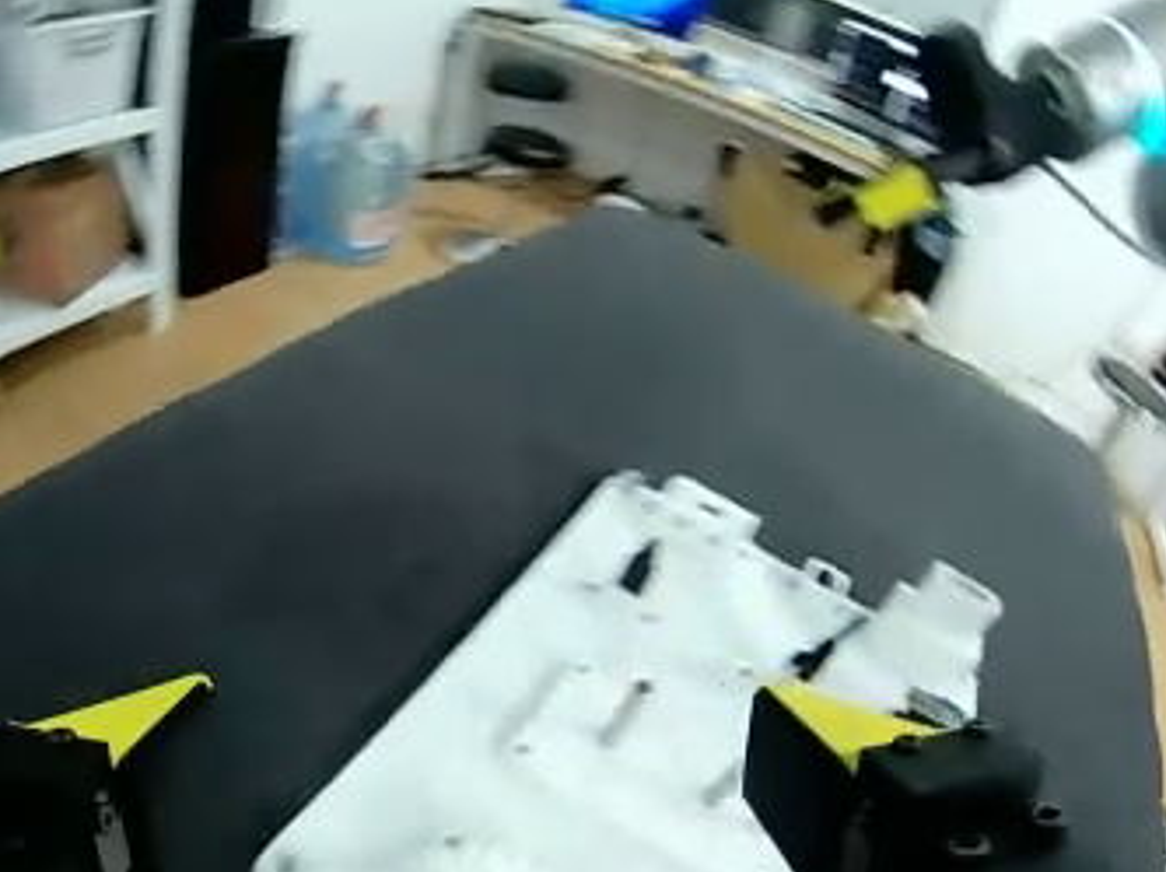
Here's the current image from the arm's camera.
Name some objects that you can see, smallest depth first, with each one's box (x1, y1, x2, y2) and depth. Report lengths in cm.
- white storage bin: [0, 11, 151, 130], 115.1 cm
- cardboard box: [711, 147, 896, 312], 165.2 cm
- blue water bottle: [322, 109, 413, 263], 194.5 cm
- blue plastic object: [277, 84, 350, 252], 194.9 cm
- black office chair: [424, 56, 574, 263], 215.2 cm
- wooden desk: [434, 11, 893, 175], 223.1 cm

